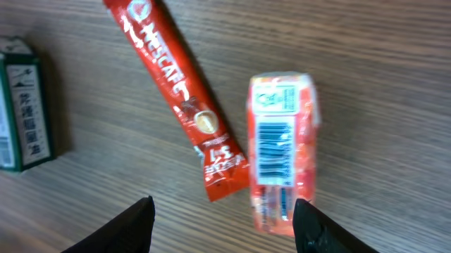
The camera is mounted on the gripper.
what's the in-plane offset to the red packet near column 139, row 16 from the tool tip's line
1) 2.1in to the left / 2.9in up
2) 2.1in to the left / 2.9in down
3) 2.1in to the right / 2.9in up
4) 2.1in to the right / 2.9in down
=> 1) 2.1in to the left / 2.9in up
How far does the hand have to reach forward to get level with the red packet near column 139, row 16?
1) 2.3in
2) 1.4in
3) 3.5in
=> 3) 3.5in
